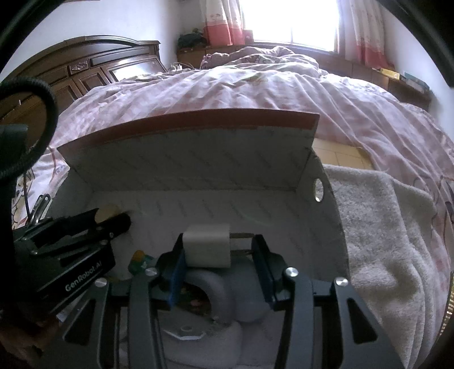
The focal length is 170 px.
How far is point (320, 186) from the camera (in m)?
0.11
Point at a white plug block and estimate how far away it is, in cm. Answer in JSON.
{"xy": [206, 245], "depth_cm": 10.1}
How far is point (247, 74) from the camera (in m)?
0.38
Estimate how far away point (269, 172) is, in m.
0.15
